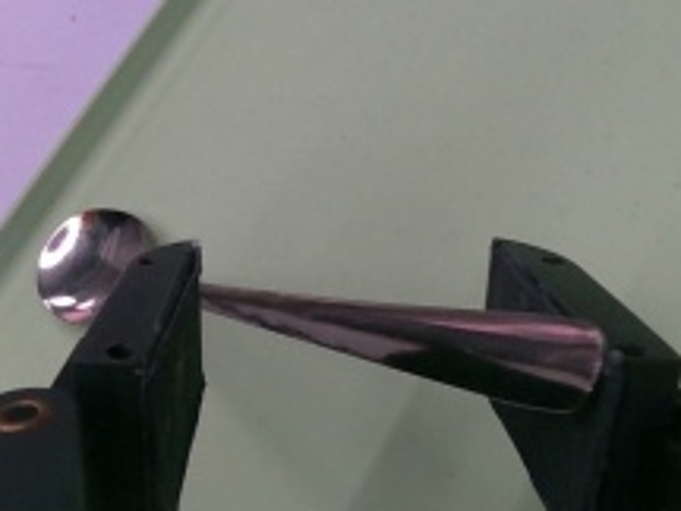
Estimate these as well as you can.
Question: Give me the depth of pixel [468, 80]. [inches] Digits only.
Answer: 7.1

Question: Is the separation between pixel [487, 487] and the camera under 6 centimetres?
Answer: nope

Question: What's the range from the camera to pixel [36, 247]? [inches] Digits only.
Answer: 8.6

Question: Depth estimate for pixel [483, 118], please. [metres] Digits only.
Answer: 0.173

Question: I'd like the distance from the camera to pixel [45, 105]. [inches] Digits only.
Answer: 10.1

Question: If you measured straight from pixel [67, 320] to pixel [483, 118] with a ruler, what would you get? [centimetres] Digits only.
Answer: 12.8

